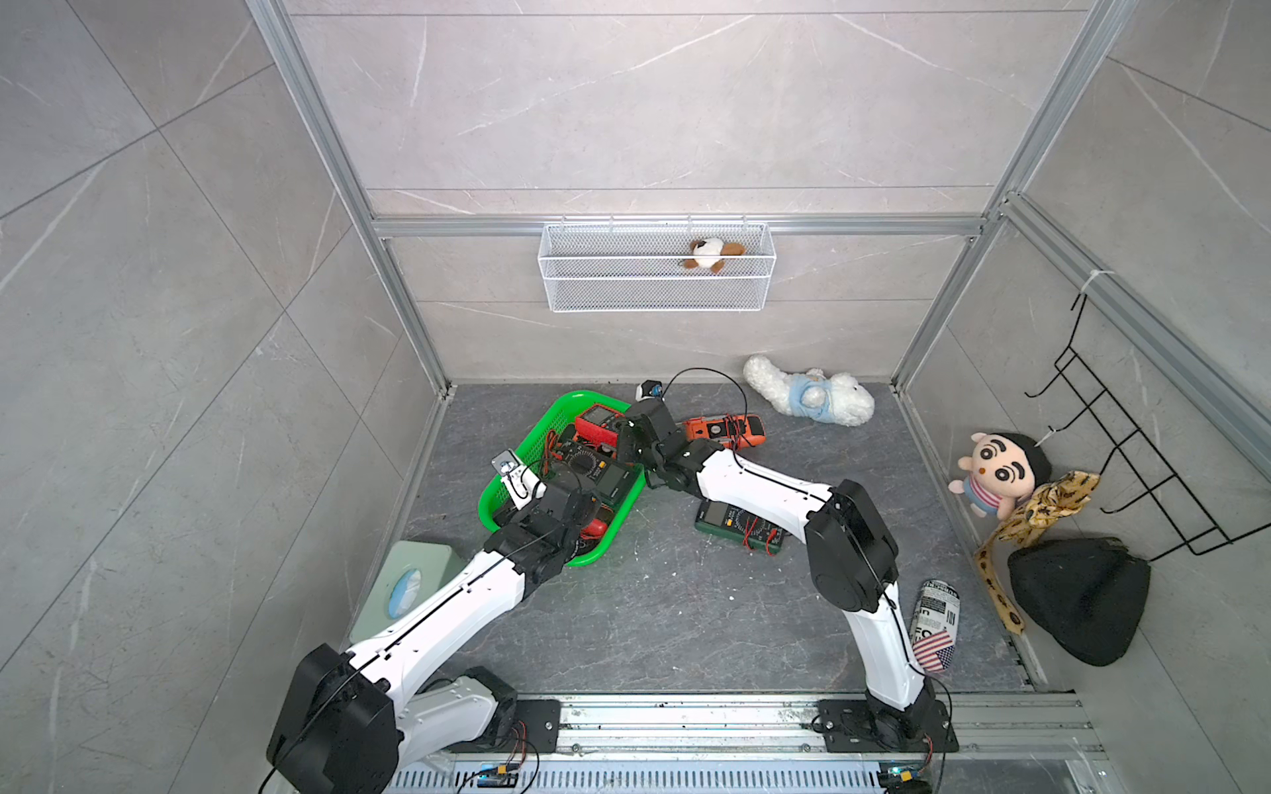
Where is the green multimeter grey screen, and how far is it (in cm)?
(600, 474), 95.7 cm
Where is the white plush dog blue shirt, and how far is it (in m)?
(792, 394), 1.097 m
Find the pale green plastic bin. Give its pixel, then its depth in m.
(412, 571), 0.839 m
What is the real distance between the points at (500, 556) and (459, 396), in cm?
73.8
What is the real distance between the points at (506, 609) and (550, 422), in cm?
53.3
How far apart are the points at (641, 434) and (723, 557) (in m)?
0.353
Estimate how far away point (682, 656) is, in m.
0.820
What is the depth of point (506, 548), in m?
0.589
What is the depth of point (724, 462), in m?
0.664
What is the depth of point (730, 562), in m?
0.920
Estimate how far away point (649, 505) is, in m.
1.003
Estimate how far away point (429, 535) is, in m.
0.971
